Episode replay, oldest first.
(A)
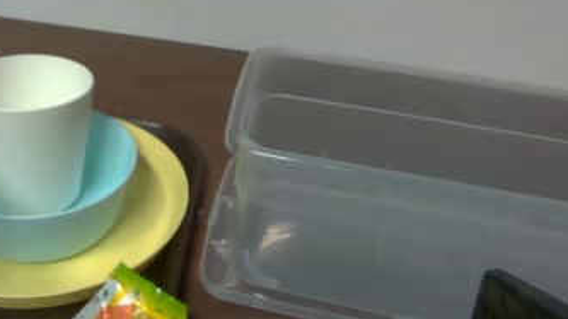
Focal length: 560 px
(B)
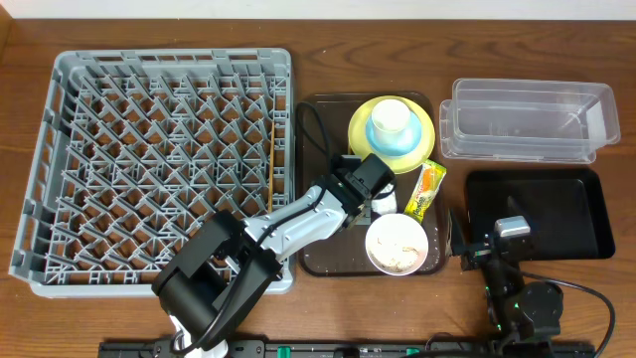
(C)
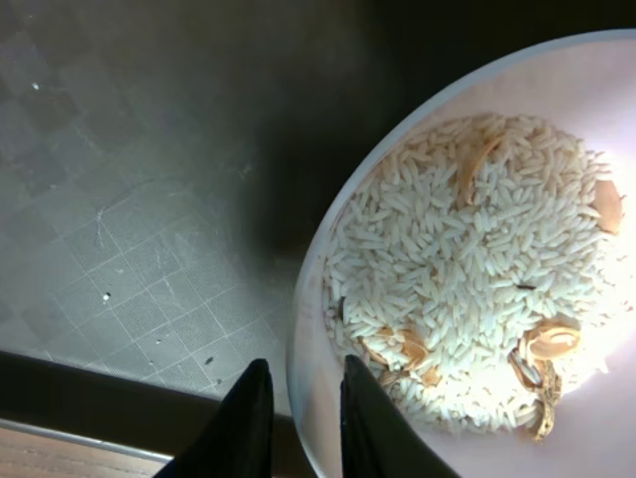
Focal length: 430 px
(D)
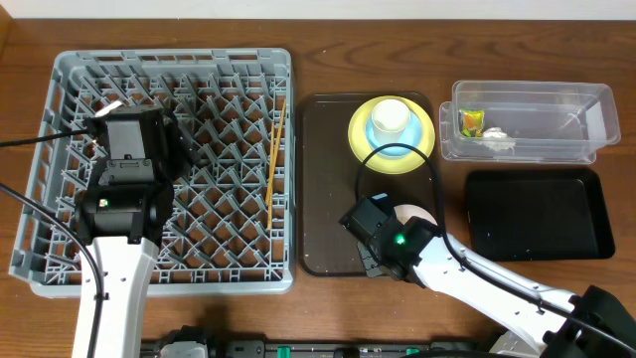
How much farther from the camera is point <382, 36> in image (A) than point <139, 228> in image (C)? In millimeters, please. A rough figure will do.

469 mm.

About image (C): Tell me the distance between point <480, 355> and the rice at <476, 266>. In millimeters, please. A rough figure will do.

~26 mm.

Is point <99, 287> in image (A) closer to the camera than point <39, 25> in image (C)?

Nope.

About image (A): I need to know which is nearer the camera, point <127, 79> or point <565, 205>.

Point <565, 205>.

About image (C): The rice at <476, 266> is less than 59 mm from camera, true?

Nope.

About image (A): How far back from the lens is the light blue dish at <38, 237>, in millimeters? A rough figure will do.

~286 mm.

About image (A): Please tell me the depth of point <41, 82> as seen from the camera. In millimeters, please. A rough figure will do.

~322 mm.

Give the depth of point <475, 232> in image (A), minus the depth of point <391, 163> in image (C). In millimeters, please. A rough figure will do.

175 mm.

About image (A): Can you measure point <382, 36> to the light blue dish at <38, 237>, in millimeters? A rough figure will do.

~419 mm.

